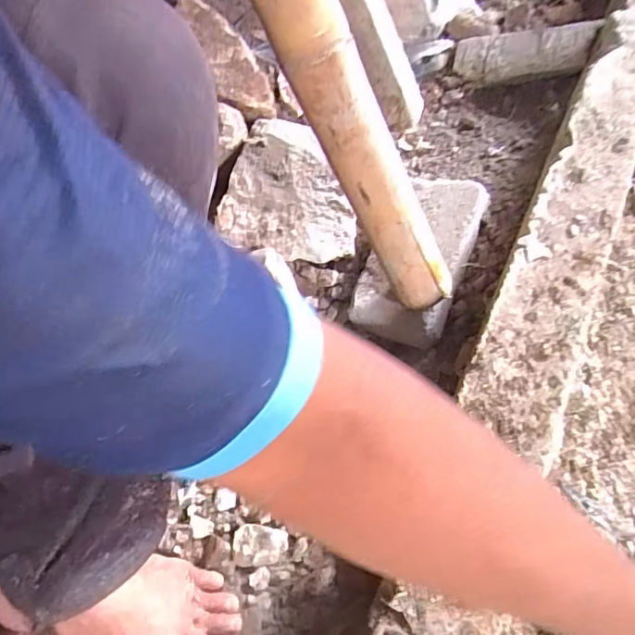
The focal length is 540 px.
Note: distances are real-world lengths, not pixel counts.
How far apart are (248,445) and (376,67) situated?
1.108 ft

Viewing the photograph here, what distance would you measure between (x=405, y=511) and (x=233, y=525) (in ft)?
1.076

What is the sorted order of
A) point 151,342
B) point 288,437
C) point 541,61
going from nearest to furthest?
point 151,342 → point 288,437 → point 541,61

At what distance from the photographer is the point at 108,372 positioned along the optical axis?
148 millimetres

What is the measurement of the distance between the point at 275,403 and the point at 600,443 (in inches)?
15.76

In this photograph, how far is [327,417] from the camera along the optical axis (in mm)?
214

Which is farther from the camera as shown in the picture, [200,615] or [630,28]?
[630,28]

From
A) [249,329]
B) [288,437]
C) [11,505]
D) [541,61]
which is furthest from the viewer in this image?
[541,61]

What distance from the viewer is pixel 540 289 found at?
471 millimetres

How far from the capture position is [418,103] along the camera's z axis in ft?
1.518

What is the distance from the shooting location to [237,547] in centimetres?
49.3

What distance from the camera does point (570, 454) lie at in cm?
46.8

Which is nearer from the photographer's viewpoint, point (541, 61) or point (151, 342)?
point (151, 342)

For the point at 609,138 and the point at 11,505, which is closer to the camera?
the point at 11,505

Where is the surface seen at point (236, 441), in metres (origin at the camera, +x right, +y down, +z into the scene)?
(-0.029, 0.045, 0.194)

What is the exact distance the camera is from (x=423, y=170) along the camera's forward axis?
65.1cm

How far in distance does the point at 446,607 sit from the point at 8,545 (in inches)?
12.61

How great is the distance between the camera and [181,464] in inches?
7.54

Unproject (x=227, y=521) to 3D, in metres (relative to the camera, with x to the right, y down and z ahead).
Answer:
(-0.087, 0.196, 0.514)

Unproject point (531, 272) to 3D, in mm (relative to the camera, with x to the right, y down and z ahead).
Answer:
(190, -40, 476)

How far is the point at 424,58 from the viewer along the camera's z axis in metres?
0.678

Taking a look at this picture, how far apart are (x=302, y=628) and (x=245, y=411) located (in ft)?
1.245
